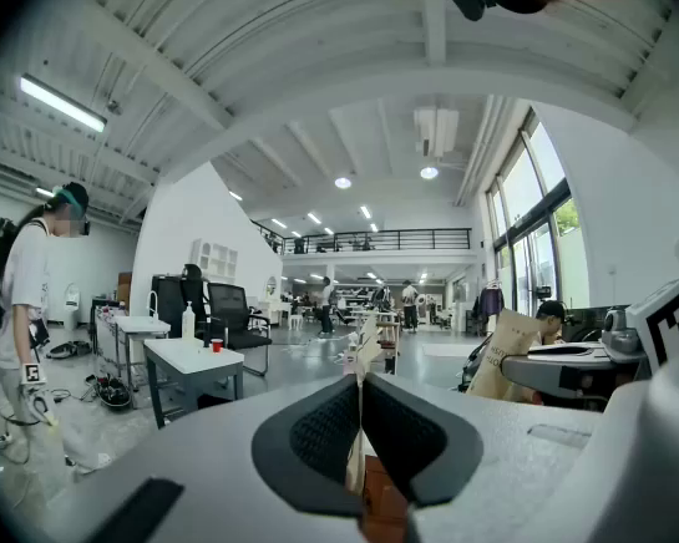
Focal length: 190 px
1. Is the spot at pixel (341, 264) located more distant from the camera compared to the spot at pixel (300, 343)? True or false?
True
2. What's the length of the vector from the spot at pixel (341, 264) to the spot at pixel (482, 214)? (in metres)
4.78 m
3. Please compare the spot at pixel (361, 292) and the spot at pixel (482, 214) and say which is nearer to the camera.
The spot at pixel (482, 214)
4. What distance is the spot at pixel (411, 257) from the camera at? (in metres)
5.70 m
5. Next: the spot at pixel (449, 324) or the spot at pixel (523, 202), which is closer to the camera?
The spot at pixel (523, 202)
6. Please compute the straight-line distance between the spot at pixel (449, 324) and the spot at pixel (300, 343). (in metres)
4.81 m
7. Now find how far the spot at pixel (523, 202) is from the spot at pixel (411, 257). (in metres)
3.46 m
